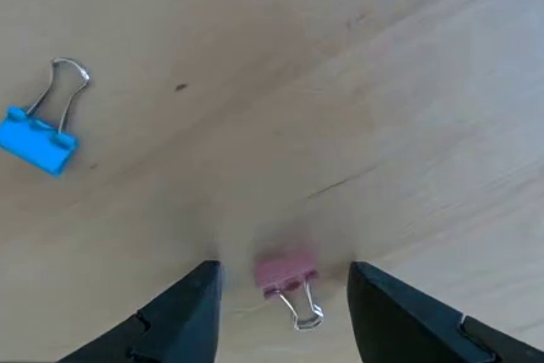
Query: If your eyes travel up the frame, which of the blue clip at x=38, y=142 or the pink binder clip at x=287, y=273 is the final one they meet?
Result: the blue clip
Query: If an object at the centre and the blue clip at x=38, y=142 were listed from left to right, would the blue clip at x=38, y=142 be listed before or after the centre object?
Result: before
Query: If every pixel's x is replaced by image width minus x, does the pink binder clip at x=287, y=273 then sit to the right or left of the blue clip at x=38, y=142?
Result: left
